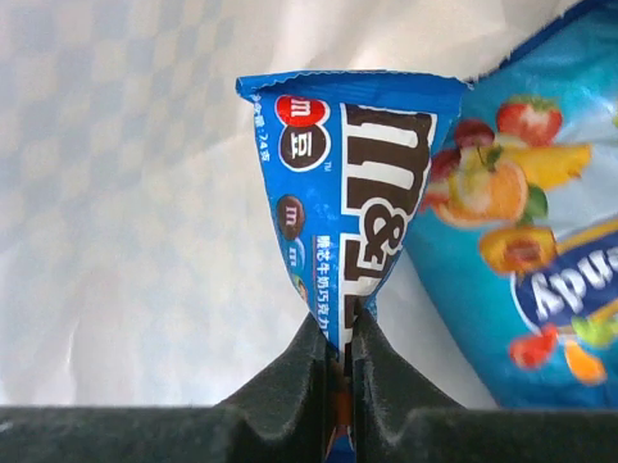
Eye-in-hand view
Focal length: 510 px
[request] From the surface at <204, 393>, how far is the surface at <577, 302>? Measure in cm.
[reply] About 17.1 centimeters apart.
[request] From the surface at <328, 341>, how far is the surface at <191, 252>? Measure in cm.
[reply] About 16.8 centimeters apart.
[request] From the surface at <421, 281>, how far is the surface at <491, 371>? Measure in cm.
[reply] About 5.1 centimeters apart.
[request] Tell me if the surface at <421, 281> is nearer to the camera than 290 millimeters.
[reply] yes
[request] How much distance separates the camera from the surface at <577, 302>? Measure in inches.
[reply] It's roughly 7.4 inches from the lens.
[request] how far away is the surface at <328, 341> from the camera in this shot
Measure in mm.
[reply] Its depth is about 114 millimeters.
